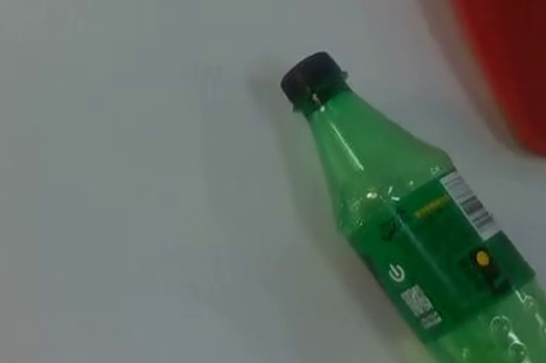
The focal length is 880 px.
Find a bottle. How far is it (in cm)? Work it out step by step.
Pixel: (451, 273)
Opposite edges: (405, 319), (512, 245)
Size in pixels = √((512 − 405)² + (319 − 245)²) = 130 px
Real size ≈ 5.7 cm
Depth = focal length × real size / size in pixels = 880 × 5.7 / 130 = 38.6 cm
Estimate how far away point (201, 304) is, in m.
0.408
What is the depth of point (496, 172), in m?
0.468
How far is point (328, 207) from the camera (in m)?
0.441
